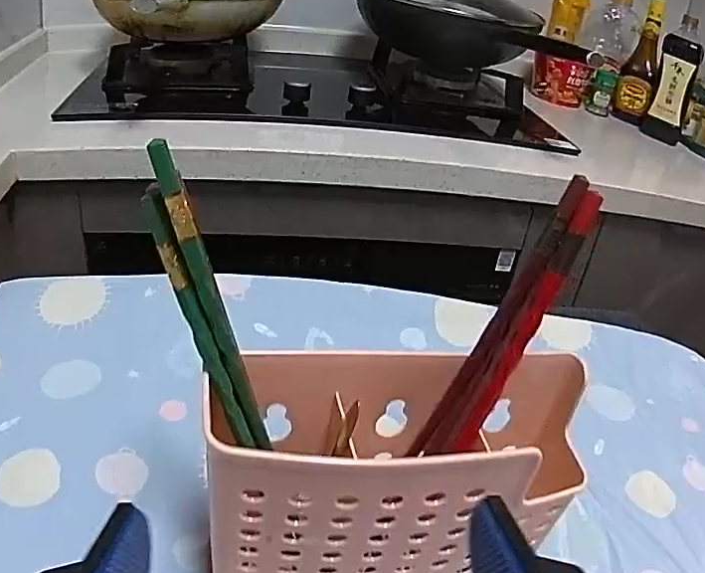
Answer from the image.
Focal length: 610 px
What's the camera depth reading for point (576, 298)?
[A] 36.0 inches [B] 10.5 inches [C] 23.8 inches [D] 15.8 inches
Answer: A
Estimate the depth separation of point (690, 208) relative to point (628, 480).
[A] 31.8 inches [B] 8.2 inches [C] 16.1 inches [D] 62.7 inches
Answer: C
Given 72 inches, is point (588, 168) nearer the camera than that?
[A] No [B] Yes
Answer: B
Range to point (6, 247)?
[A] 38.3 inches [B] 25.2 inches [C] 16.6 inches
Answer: B
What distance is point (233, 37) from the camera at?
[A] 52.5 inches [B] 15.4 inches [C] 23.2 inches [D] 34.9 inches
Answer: D
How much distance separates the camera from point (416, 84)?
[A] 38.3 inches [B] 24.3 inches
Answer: A
